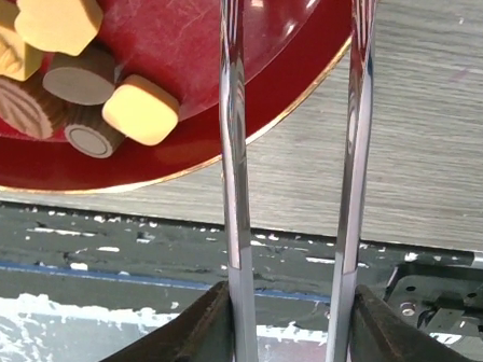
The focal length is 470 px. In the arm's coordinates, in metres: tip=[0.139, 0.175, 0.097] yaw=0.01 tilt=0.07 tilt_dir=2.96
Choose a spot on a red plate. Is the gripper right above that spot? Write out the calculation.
Red plate: at (161, 26)
Going straight down, the gripper lands at: (305, 120)
Error right in the image ≈ -0.055 m
Error up in the image ≈ 0.045 m
Image right, in the arm's axes = (cos(yaw), sin(yaw)) = (cos(0.01), sin(0.01)) = (1.000, 0.010)
Image up, in the arm's axes = (-sin(yaw), cos(yaw)) = (-0.010, 1.000)
Move = error right × image right + error up × image up = -0.055 × (1.000, 0.010) + 0.045 × (-0.010, 1.000) = (-0.055, 0.044) m
Target = tip + move = (0.139, 0.175) + (-0.055, 0.044) = (0.084, 0.219) m
Distance to move = √((-0.055)² + 0.044²) = 0.070 m
Lined up (within 0.02 m)? 0.070 ≥ 0.02, so no
